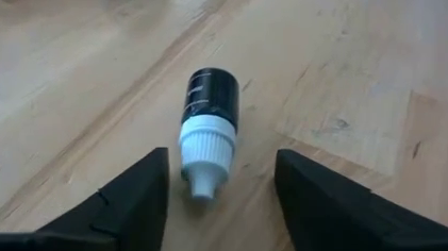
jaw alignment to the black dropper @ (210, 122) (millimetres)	left 4, then up 13
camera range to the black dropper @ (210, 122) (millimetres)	106
